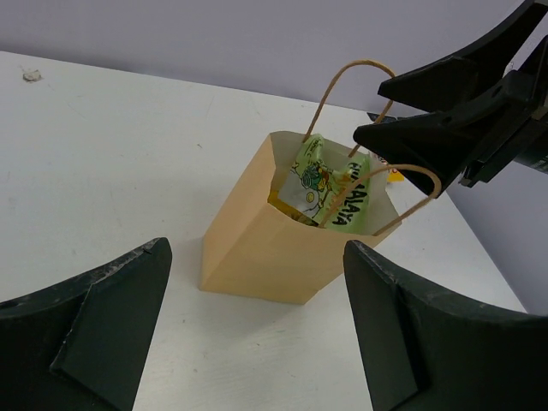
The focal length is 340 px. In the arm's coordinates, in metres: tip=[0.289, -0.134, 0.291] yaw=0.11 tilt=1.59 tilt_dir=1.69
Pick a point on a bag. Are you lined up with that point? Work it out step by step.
Bag: pixel (261, 254)
Where the gripper would land if lowered vertically: (152, 384)
Error right in the image ≈ 0.062 m
Error up in the image ≈ 0.096 m
Image right, in the arm's axes = (cos(yaw), sin(yaw)) = (cos(0.11), sin(0.11)) = (0.994, 0.110)
Image up, in the arm's axes = (-sin(yaw), cos(yaw)) = (-0.110, 0.994)
Move = error right × image right + error up × image up = 0.062 × (0.994, 0.110) + 0.096 × (-0.110, 0.994) = (0.051, 0.102) m
Target = tip + move = (0.289, -0.134) + (0.051, 0.102) = (0.340, -0.032) m
Length of the move = √(0.051² + 0.102²) = 0.114 m
Lined up (within 0.02 m)? 0.114 ≥ 0.02, so no
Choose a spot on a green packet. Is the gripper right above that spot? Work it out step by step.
Green packet: pixel (312, 186)
Where the gripper would land if lowered vertically: (152, 384)
Error right in the image ≈ 0.087 m
Error up in the image ≈ 0.142 m
Image right, in the arm's axes = (cos(yaw), sin(yaw)) = (cos(0.11), sin(0.11)) = (0.994, 0.110)
Image up, in the arm's axes = (-sin(yaw), cos(yaw)) = (-0.110, 0.994)
Move = error right × image right + error up × image up = 0.087 × (0.994, 0.110) + 0.142 × (-0.110, 0.994) = (0.071, 0.151) m
Target = tip + move = (0.289, -0.134) + (0.071, 0.151) = (0.360, 0.017) m
Length of the move = √(0.071² + 0.151²) = 0.167 m
Lined up (within 0.02 m)? 0.167 ≥ 0.02, so no
